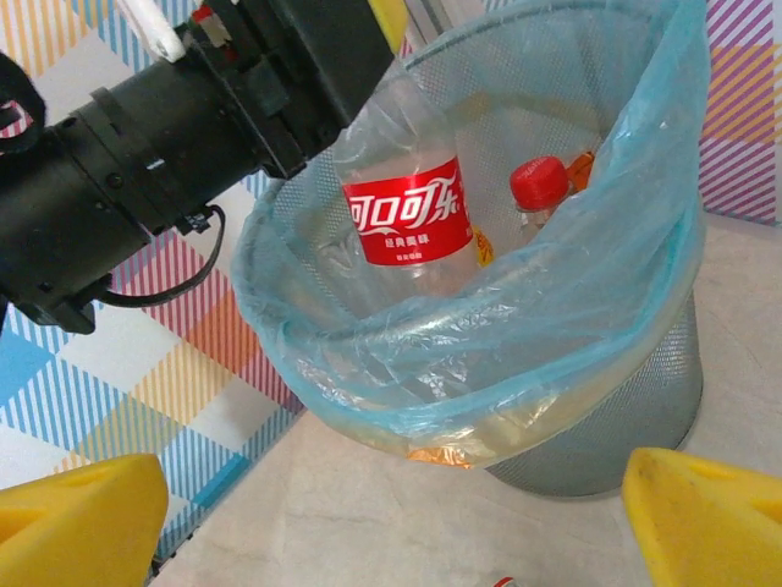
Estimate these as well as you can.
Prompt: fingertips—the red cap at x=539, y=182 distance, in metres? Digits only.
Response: 0.218

